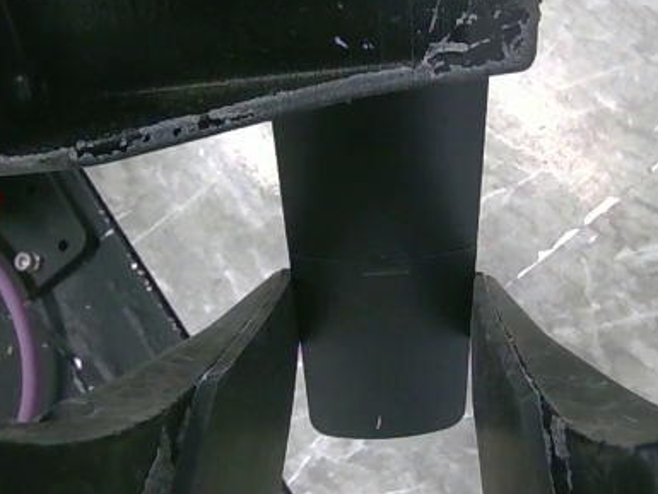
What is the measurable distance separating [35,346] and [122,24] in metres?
0.34

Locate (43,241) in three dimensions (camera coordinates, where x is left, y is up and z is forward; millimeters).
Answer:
(159, 4, 396)

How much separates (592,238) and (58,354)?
0.955 feet

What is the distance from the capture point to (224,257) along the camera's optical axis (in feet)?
1.20

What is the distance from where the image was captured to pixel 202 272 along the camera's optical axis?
1.215ft

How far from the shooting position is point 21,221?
402 mm

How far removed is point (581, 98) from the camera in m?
0.31

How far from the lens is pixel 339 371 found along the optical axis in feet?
0.50

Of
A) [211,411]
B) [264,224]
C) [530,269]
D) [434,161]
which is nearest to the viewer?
[211,411]

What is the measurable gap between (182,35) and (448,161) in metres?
0.06

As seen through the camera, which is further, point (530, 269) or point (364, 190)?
point (530, 269)

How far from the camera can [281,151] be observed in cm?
13.2

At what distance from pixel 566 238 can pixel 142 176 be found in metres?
0.23

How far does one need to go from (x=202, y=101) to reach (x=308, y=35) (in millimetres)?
18

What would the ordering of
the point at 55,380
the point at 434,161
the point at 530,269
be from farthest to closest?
the point at 55,380 → the point at 530,269 → the point at 434,161

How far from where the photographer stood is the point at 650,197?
0.973 ft

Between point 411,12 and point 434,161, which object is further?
point 434,161

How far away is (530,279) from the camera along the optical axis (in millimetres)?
313

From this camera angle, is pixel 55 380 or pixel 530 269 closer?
pixel 530 269

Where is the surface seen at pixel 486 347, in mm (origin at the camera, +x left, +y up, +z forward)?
(-23, -15, 99)

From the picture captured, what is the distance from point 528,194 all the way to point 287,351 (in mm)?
227

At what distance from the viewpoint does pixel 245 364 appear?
0.10 metres

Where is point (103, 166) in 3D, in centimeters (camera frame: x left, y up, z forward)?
(12.7, 4.6, 39.7)
